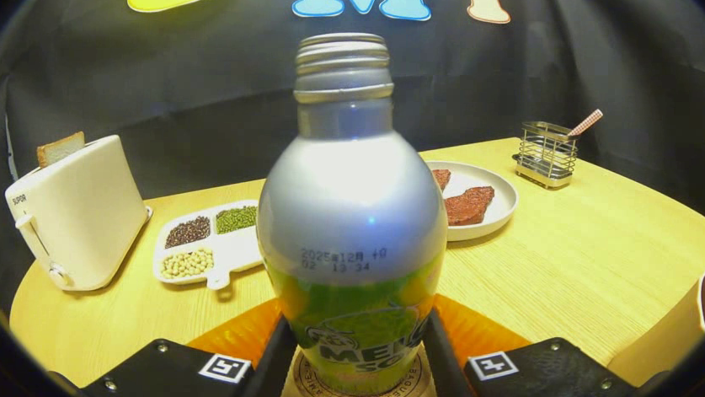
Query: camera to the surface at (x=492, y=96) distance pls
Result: Approx. 633 millimetres
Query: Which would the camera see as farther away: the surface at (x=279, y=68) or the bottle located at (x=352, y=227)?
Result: The surface at (x=279, y=68)
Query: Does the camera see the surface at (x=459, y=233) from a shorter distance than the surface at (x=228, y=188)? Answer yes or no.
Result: Yes
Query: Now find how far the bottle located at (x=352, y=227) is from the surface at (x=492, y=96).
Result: Approx. 753 millimetres
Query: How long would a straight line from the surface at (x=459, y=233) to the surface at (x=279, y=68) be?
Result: Approx. 442 millimetres
